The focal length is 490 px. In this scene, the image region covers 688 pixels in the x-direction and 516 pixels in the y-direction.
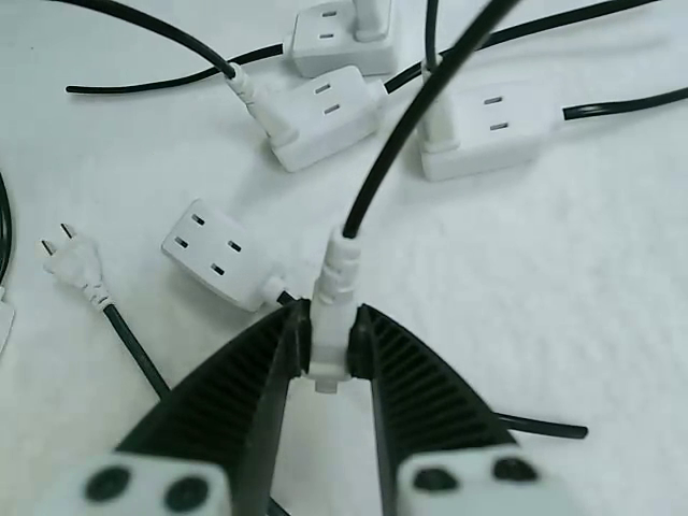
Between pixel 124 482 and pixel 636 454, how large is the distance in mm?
164

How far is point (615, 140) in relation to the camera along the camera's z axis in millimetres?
195

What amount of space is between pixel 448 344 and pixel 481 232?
4.7 cm

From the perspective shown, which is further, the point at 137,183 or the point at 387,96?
the point at 137,183

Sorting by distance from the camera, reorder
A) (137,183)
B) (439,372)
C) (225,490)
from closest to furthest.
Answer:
1. (225,490)
2. (439,372)
3. (137,183)

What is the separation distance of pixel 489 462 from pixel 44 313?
242mm

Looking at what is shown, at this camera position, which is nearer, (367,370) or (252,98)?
(367,370)

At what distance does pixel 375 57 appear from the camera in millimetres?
221

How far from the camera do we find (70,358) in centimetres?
23.5

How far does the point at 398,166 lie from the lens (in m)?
0.217

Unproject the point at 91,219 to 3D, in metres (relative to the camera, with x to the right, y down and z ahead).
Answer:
(-0.128, -0.016, 0.256)

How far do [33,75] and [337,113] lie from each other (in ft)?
0.709

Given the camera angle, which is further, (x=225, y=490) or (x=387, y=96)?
(x=387, y=96)

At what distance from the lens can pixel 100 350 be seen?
0.231 meters

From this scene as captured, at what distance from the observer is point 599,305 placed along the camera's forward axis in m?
0.179

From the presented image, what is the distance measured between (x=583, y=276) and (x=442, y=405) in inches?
4.60

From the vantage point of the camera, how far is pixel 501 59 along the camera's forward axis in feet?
0.716

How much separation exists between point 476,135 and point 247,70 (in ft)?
0.430

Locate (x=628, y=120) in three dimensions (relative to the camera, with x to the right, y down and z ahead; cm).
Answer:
(11.6, -5.2, 19.5)

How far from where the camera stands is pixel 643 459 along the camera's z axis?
0.534ft

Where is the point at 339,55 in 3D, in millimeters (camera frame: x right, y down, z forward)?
(0, -89, 223)

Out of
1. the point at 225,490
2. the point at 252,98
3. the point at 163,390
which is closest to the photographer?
the point at 225,490

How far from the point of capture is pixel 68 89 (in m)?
0.285
